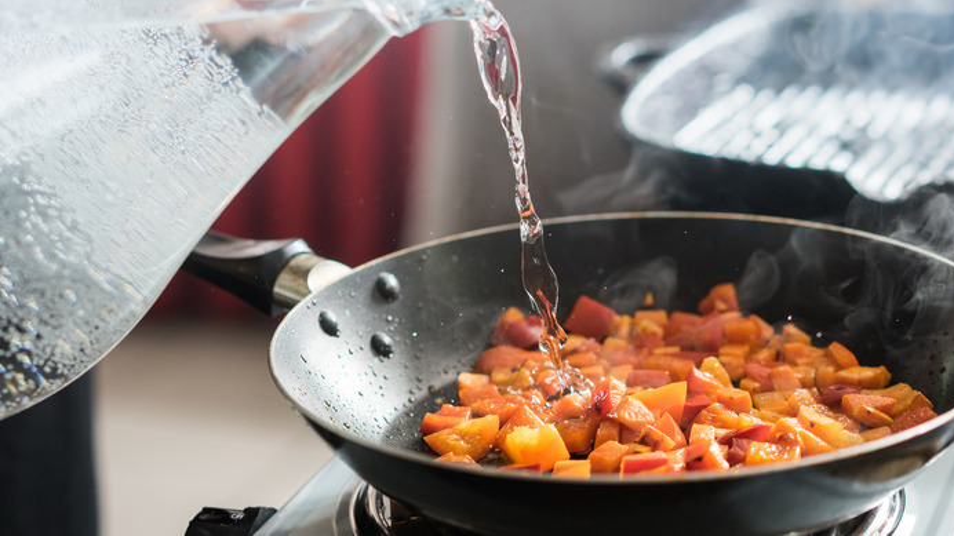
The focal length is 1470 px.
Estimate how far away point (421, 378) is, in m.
0.612
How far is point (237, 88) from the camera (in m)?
0.491
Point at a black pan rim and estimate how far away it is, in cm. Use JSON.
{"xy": [688, 476], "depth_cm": 42.9}
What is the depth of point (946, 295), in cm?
56.9
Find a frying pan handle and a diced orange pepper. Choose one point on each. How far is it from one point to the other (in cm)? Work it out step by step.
Frying pan handle: pixel (262, 269), depth ≈ 56.6 cm
Diced orange pepper: pixel (466, 437), depth ≈ 54.7 cm
Difference across the image ≈ 10.1 cm
Depth difference = 56.6 − 54.7 = 1.9 cm
Total distance = √(difference across the image² + depth difference²) = √(10.1² + 1.9²) = 10.3 cm
